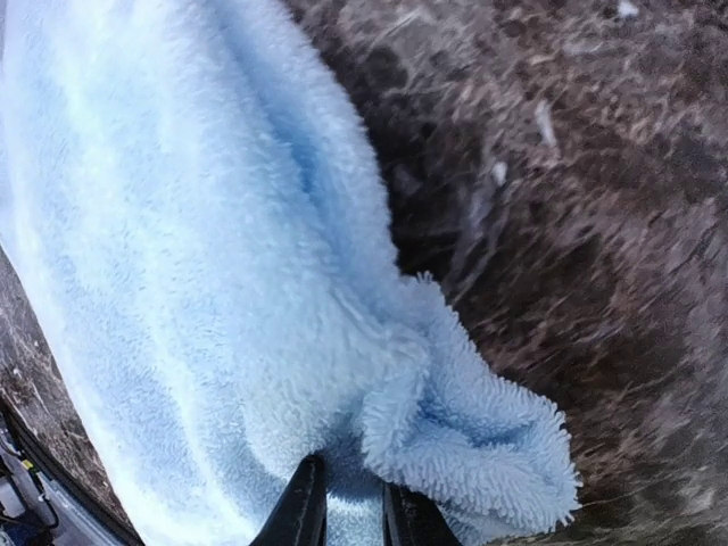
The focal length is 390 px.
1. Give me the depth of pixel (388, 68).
7.3 cm.
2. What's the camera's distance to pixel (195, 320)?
10.2 cm.
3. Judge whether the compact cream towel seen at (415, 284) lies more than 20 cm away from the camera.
Not in view.
